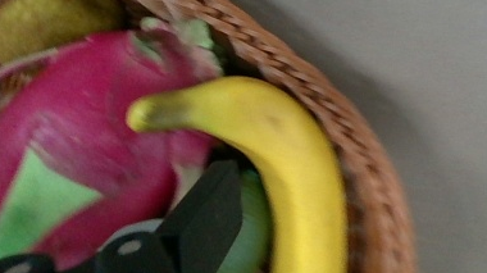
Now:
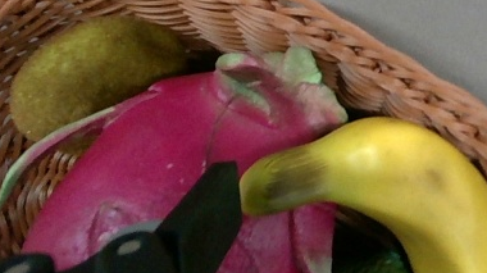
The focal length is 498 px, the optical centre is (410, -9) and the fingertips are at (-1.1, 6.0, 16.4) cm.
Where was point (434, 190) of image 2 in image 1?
[273, 131]
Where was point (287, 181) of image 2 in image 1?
[162, 112]
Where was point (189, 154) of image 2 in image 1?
[99, 87]
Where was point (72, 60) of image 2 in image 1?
[31, 12]
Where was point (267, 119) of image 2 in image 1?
[159, 70]
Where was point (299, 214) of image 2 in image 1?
[174, 134]
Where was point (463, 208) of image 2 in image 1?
[295, 145]
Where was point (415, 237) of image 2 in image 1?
[259, 160]
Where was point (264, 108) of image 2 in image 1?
[158, 62]
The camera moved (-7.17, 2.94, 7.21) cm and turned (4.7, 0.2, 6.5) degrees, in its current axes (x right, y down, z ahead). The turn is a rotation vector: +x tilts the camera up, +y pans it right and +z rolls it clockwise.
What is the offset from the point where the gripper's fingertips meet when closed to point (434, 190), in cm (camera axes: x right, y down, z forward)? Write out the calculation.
In image 1: (273, 131)
Lens distortion: small
Without the rotation = (273, 131) rotated by (-4.7, -0.2, -6.5) degrees = (287, 192)
Parallax in x = 287 − 434 = -147 px
Pixels from centre = 287 − 410 = -123 px
Depth = (focal length × move right − pixels from centre × move ahead) ÷ parallax = (498 × (-7.17) − (-123) × 7.21) ÷ (-147) = (-3570.66 − (-886.83)) ÷ (-147) = -2683.83 ÷ (-147) = 18.3 cm
Right of the camera = (x − centre x) × depth ÷ focal length = (434 − 410) × 18.3 ÷ 498 = 0.9 cm
Down from the camera = (y − centre y) × depth ÷ focal length = (190 − (-9)) × 18.3 ÷ 498 = 7.3 cm
From the fingertips = (right, down, depth) − fingertips = (0.9, 7.3, 18.3) − (-1.1, 6.0, 16.4) = (2.0, 1.3, 1.9) cm
Between the fingers? no
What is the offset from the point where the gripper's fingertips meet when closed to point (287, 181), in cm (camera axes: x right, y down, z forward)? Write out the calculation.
In image 1: (162, 112)
Lens distortion: small
Without the rotation = (162, 112) rotated by (-4.7, -0.2, -6.5) degrees = (171, 185)
Parallax in x = 171 − 287 = -116 px
Pixels from centre = 171 − 410 = -239 px
Depth = (focal length × move right − pixels from centre × move ahead) ÷ parallax = (498 × (-7.17) − (-239) × 7.21) ÷ (-116) = (-3570.66 − (-1723.19)) ÷ (-116) = -1847.47 ÷ (-116) = 15.9 cm
Right of the camera = (x − centre x) × depth ÷ focal length = (287 − 410) × 15.9 ÷ 498 = -3.9 cm
Down from the camera = (y − centre y) × depth ÷ focal length = (181 − (-9)) × 15.9 ÷ 498 = 6.1 cm
From the fingertips = (right, down, depth) − fingertips = (-3.9, 6.1, 15.9) − (-1.1, 6.0, 16.4) = (-2.8, 0.1, -0.5) cm
Between the fingers? maybe
